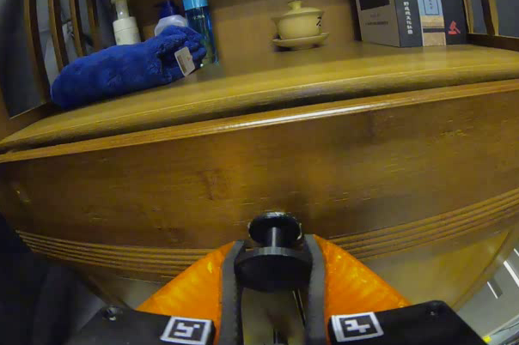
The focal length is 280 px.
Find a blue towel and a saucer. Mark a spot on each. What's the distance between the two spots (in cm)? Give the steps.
Blue towel: pixel (131, 68), depth ≈ 29.1 cm
Saucer: pixel (303, 42), depth ≈ 41.2 cm
Difference in the image plane ≈ 22.4 cm
Depth difference = 41.2 − 29.1 = 12.1 cm
Total distance = √(difference in the image plane² + depth difference²) = √(22.4² + 12.1²) = 25.5 cm
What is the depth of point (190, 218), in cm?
14.4
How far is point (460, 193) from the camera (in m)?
0.141
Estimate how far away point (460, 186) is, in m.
0.138
